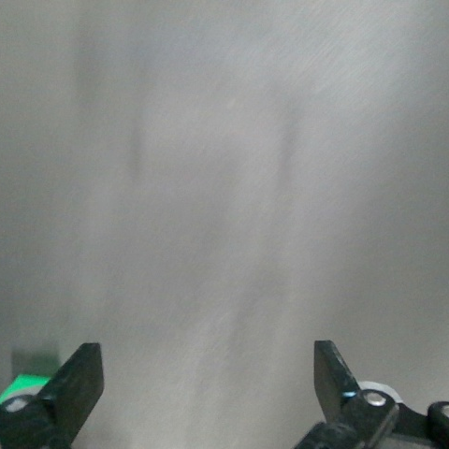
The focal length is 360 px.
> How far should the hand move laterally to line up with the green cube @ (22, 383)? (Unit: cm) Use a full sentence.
Laterally, the green cube @ (22, 383) lies away from the gripper tips by 14.7 cm to the left.
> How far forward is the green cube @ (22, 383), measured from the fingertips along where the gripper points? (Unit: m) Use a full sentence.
Only counting the approach direction, the green cube @ (22, 383) is forward of the fingertip plane by 0.100 m.
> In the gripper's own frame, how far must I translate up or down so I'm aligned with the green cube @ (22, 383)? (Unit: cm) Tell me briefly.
Move 6.3 cm down.
